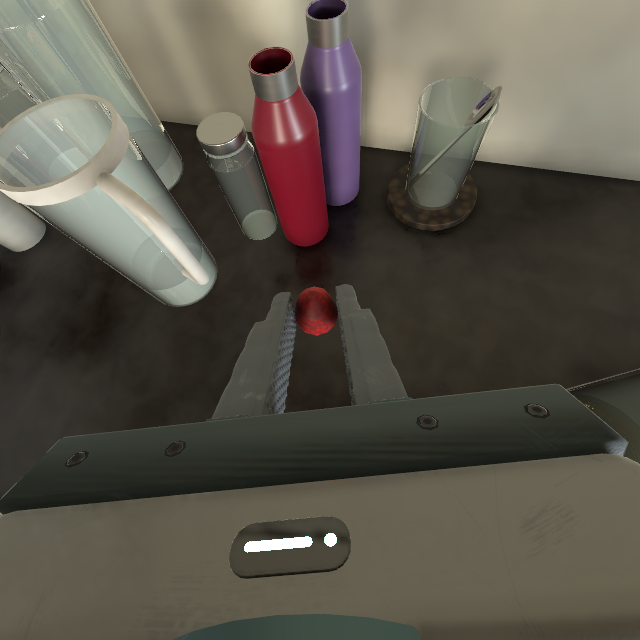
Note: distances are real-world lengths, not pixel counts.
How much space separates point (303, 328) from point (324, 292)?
0.091 feet

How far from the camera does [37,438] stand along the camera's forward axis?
0.410 m

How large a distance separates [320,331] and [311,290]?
2.9 centimetres

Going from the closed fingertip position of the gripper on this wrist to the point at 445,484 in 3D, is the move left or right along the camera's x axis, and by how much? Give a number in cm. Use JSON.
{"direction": "right", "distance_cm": 2.5}

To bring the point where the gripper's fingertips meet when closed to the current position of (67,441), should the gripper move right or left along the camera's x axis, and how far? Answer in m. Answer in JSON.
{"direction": "left", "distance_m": 0.062}

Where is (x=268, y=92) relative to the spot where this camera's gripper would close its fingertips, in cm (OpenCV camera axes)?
(-4.4, -20.0, 7.8)

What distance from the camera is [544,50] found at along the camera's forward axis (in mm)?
369

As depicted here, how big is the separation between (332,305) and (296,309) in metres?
0.023

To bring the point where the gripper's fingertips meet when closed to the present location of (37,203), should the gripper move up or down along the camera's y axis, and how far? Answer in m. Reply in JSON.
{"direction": "up", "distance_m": 0.086}

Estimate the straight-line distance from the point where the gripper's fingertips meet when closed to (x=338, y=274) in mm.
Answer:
260

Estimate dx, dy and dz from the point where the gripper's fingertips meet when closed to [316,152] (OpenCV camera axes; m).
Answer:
(-0.001, -0.179, 0.142)

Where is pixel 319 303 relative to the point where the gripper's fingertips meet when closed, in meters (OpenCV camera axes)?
(0.003, 0.000, -0.020)

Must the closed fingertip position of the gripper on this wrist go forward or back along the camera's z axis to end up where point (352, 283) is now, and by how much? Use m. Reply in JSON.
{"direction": "forward", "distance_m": 0.244}

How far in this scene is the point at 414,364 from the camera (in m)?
0.399

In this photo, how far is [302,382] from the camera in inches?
15.90

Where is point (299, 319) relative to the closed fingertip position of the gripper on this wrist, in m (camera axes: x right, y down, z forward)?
(-0.010, 0.009, -0.008)

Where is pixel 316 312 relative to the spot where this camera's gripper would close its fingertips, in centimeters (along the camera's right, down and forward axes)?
(0.1, 0.5, -1.9)

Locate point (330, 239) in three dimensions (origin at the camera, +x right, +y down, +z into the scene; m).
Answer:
(0.016, -0.126, 0.485)

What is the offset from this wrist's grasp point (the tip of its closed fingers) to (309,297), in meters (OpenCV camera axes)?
(-0.003, -0.004, -0.022)

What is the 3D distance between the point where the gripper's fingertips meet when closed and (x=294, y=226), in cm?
26.2
